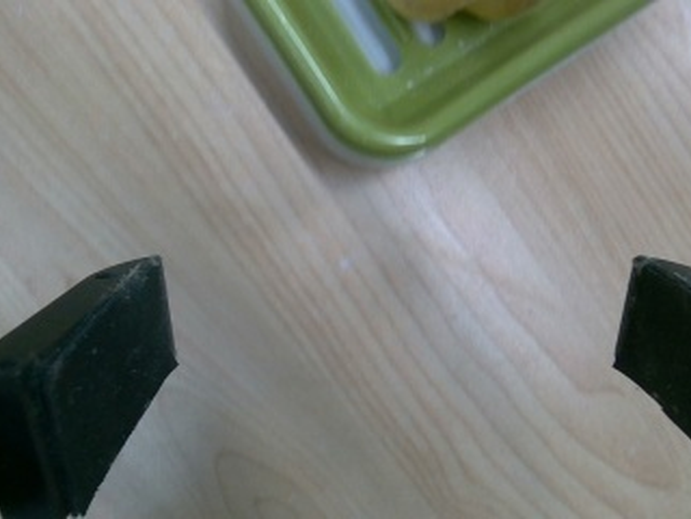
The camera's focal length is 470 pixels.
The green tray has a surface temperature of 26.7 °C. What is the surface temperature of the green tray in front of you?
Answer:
The green tray's surface temperature is 26.7 °C.
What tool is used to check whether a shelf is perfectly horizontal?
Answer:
A spirit level.
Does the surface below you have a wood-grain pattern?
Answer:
Yes, it does.
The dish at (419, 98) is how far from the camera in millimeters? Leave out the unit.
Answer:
146
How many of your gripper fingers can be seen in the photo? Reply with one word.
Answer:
Two
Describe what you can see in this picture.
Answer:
Dark gripper fingers reach in from the left and right over a light wood-grain surface, with part of a slotted green tray holding something yellowish-tan at the top.
